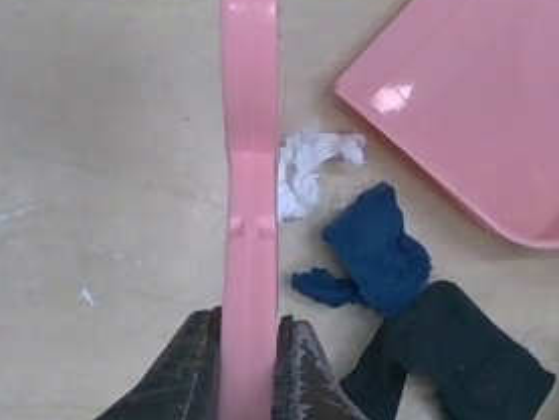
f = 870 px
> Quick one: depth of the spot at <75, 396>? I need it in centimeters.
34.8
> 20 centimeters: is the spot at <471, 336> farther than that from the camera? (yes/no)
Yes
> From where this photo was taken, how far away is the spot at <59, 281>? I need it in centimeters.
35.1
> What's the camera's distance to the spot at <212, 67>? I need it in centimeters.
37.3
> What distance is the spot at <3, 336> from the camera at? I need it in centimeters.
34.4
> At what distance from the camera does the spot at <25, 73> appear? I need it in centimeters.
35.6
